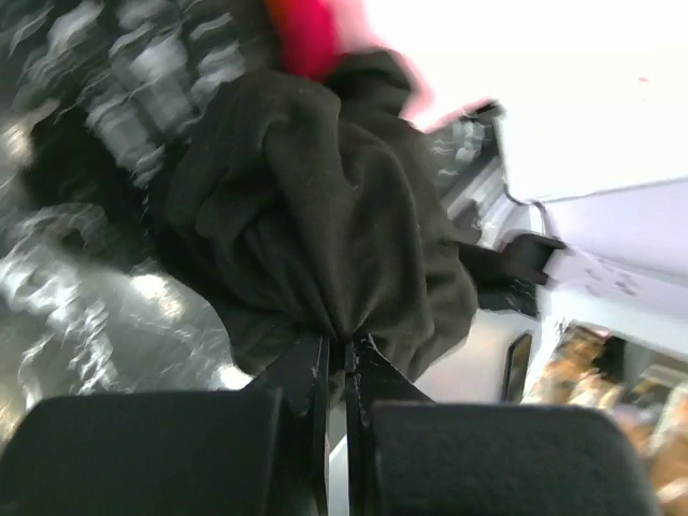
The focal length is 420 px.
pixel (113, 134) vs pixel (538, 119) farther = pixel (538, 119)
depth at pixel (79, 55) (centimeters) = 23.3
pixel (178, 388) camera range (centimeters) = 32.9
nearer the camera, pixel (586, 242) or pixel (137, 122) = pixel (137, 122)
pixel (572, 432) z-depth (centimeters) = 3.2
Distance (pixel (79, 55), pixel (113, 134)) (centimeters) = 4.5
